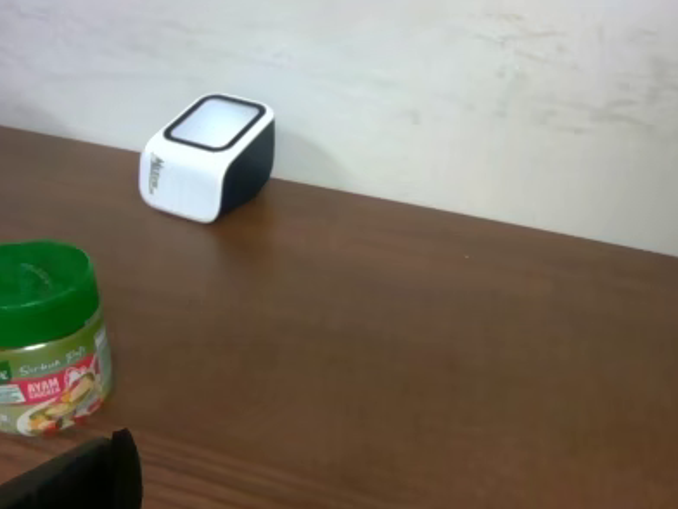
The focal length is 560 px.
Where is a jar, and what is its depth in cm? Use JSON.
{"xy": [18, 288], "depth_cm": 26.7}
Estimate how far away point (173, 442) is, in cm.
30.4
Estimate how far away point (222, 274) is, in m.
0.456
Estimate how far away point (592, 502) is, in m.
0.310
